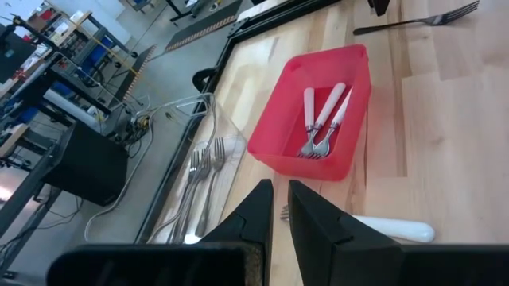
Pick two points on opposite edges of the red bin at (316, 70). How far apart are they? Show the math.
Real size: about 13.4 cm
Edges: (271, 95), (362, 121)
Apparent size = sqrt((362 - 271)^2 + (121 - 95)^2) = 95 px
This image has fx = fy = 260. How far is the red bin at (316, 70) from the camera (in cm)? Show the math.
Depth = focal length * real size / apparent size = 260 * 13.4 / 95 = 36.7 cm
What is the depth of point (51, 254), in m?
2.324
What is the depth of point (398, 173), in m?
0.289
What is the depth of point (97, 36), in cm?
432.3
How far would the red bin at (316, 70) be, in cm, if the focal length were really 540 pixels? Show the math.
Depth = focal length * real size / apparent size = 540 * 13.4 / 95 = 76.2 cm
